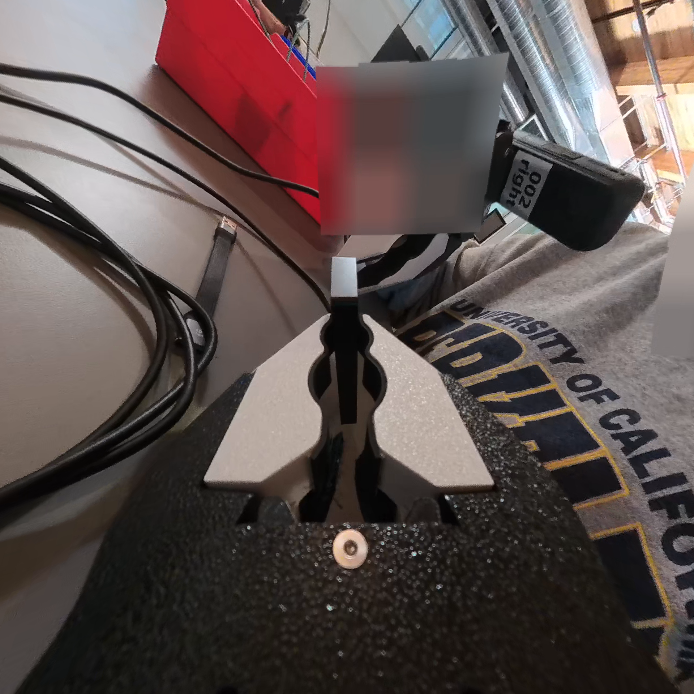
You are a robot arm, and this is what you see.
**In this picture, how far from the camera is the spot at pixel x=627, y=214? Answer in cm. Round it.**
17 cm

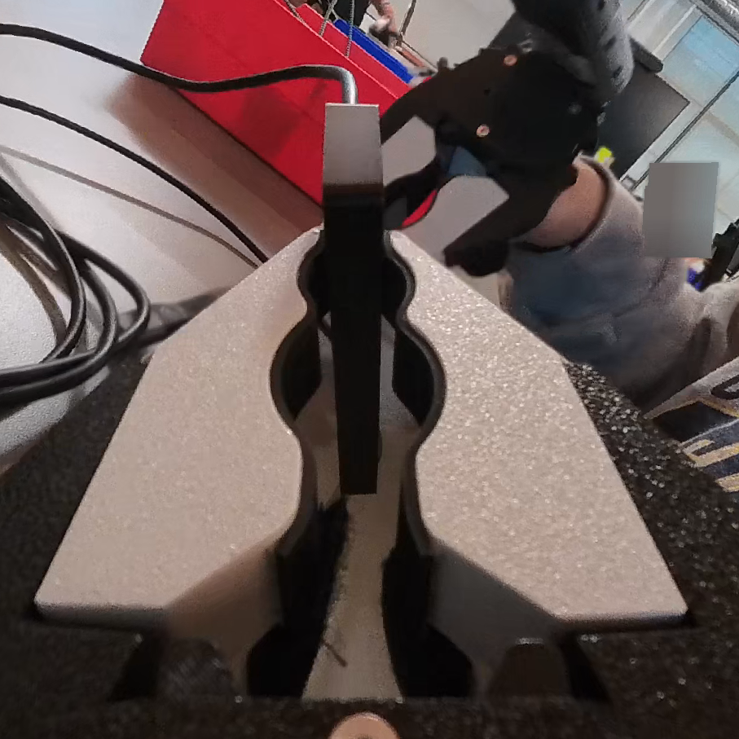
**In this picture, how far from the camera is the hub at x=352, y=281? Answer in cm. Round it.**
12 cm

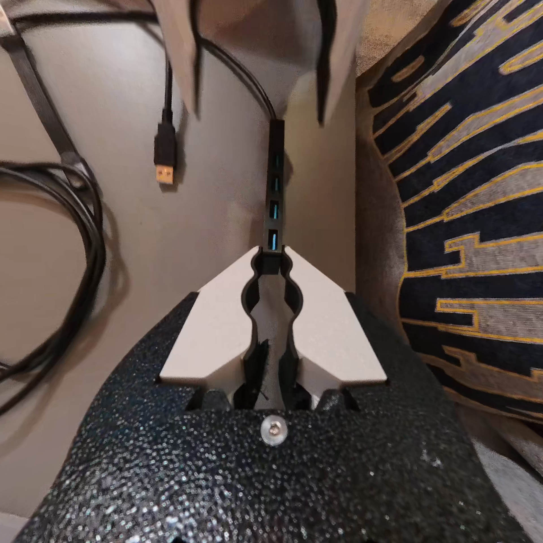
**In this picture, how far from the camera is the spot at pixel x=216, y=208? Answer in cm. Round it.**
19 cm

